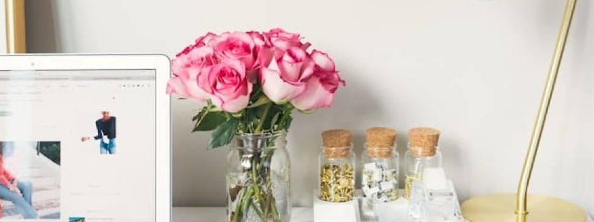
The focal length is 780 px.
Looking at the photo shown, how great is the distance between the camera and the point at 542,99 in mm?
1010

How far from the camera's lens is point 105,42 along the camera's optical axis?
1.13m

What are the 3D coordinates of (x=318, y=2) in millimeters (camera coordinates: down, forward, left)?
(-155, 1116, -30)

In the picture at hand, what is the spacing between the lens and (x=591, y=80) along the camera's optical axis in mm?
1116

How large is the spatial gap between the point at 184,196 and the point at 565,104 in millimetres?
570

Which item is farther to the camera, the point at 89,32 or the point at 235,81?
the point at 89,32

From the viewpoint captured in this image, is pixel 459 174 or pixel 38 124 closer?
pixel 38 124

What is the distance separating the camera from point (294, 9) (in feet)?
3.67

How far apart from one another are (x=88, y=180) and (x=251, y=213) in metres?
0.21

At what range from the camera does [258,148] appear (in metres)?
1.00

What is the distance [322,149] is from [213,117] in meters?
0.18

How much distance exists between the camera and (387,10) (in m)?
1.11

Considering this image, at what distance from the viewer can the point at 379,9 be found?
1114mm

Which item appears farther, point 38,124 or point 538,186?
point 538,186

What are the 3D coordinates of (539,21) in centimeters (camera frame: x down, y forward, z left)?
(-12, 111, -34)

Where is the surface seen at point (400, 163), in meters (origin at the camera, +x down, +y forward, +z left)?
(0.08, 1.15, -0.15)

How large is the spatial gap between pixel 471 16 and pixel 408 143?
0.65ft

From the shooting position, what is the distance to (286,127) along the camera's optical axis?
3.37 ft

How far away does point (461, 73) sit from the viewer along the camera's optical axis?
1.12m

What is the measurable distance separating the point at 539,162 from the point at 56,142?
677mm
